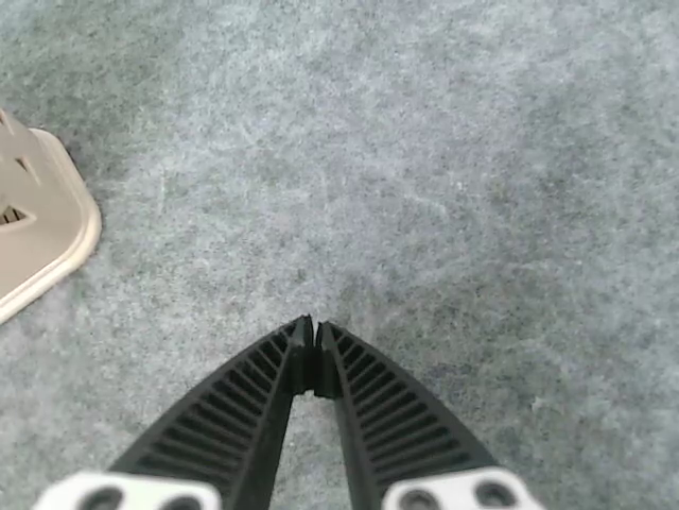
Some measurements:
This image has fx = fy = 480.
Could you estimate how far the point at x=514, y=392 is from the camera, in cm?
13.8

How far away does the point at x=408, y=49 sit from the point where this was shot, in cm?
18.2

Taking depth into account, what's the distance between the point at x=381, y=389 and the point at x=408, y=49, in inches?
5.3

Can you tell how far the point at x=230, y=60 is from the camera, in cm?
19.4

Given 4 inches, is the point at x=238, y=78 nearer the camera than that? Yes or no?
No

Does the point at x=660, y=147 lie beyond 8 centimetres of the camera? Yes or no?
Yes

